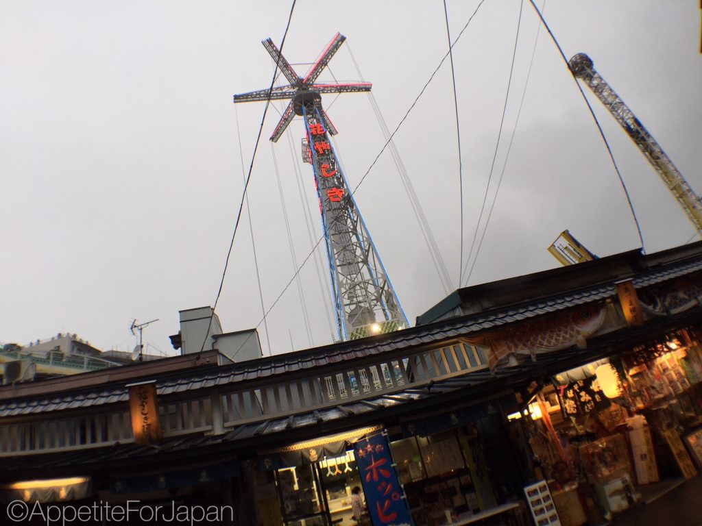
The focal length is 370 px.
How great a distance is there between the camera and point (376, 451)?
8.48 metres

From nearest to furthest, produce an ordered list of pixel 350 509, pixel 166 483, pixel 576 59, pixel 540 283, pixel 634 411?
pixel 166 483, pixel 350 509, pixel 634 411, pixel 540 283, pixel 576 59

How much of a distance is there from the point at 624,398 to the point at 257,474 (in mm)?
11310

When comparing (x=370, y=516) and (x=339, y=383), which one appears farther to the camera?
(x=339, y=383)

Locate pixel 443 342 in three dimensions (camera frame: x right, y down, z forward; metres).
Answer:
(2.62, 2.27, 10.37)

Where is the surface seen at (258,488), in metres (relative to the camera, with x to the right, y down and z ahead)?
(-2.31, 5.67, 9.16)

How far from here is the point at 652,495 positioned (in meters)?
10.3

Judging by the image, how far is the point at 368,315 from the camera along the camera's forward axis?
31.3 metres

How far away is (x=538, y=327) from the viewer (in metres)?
10.3

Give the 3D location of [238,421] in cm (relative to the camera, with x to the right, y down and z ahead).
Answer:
(-274, 387, 891)

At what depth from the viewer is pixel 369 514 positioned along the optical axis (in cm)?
922

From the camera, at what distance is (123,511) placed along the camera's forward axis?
864 centimetres

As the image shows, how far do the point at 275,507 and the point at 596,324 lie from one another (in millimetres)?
10049

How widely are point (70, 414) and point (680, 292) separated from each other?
63.2ft

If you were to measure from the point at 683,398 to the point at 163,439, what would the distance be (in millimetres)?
17459

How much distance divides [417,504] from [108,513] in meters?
7.51

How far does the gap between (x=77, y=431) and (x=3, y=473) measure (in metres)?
1.49

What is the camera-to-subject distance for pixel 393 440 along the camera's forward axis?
9.40m

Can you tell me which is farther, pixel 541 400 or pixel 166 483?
pixel 541 400

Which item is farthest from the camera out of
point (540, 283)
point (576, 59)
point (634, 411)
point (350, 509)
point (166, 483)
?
point (576, 59)

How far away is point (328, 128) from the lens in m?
40.3

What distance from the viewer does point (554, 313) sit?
34.4 ft

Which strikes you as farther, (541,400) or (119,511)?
(541,400)
